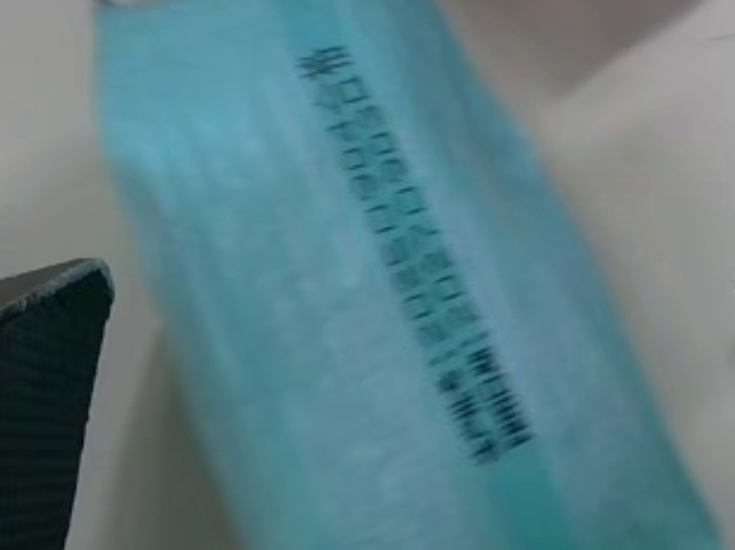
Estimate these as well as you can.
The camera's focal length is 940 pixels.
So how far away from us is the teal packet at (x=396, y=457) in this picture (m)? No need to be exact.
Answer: It's 0.09m away.
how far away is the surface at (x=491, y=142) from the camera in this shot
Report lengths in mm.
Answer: Around 111mm.
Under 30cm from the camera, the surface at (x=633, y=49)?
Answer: yes
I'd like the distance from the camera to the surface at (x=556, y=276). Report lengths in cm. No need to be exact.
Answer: Estimated at 10cm.
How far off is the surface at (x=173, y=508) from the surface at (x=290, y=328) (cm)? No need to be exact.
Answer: 3cm
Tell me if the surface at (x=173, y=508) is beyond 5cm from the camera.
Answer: yes
